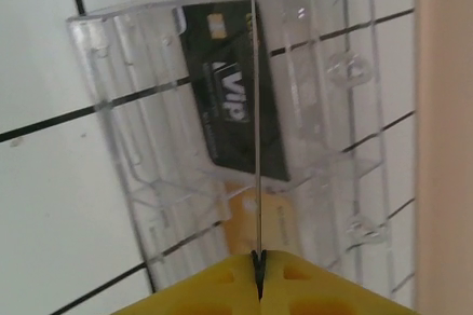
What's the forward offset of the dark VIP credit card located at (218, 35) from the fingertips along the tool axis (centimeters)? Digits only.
12.3

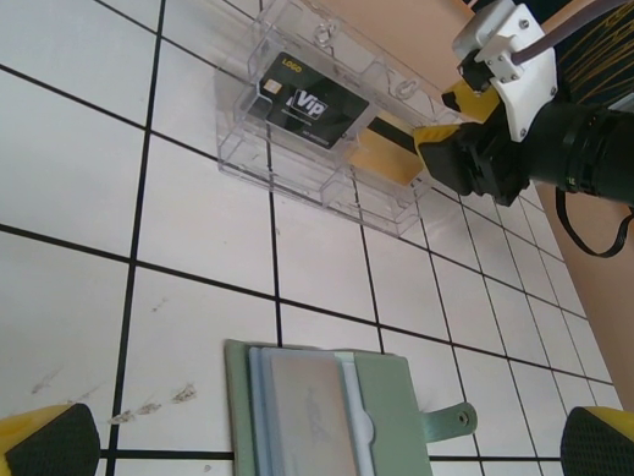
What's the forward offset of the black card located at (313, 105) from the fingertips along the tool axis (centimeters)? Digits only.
31.2

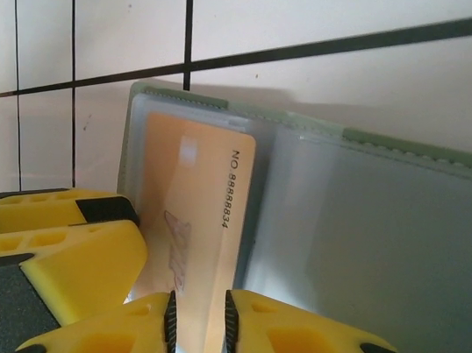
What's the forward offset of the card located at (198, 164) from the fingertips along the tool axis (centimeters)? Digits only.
4.1

